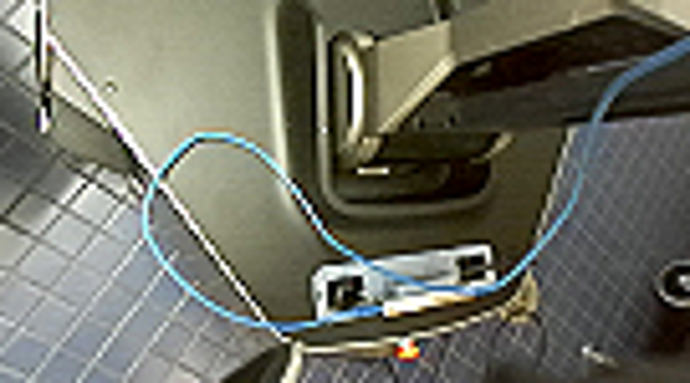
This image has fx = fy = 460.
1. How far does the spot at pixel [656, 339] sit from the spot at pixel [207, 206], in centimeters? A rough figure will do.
132cm
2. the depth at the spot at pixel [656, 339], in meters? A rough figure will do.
1.22m
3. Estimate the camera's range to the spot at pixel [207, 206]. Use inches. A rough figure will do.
16in
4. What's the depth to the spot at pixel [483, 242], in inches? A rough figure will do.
21in
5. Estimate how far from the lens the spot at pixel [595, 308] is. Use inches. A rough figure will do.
44in
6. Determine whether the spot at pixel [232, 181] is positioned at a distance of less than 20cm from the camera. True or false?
false
